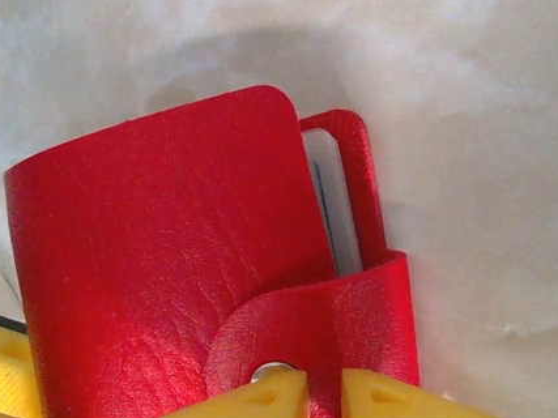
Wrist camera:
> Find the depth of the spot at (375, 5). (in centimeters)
9.5 cm.
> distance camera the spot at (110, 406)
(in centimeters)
10.4 cm.
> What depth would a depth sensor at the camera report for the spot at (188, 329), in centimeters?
9.8 cm.
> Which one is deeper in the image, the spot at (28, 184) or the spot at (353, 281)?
The spot at (28, 184).
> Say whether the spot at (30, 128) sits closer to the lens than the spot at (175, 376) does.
No.
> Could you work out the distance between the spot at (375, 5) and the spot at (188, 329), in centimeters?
7.1 cm.
